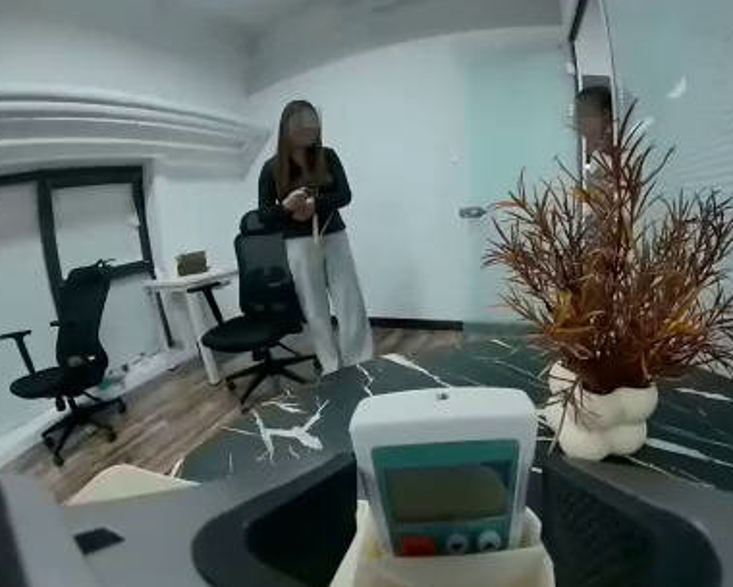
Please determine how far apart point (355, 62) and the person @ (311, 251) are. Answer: about 6.4 ft
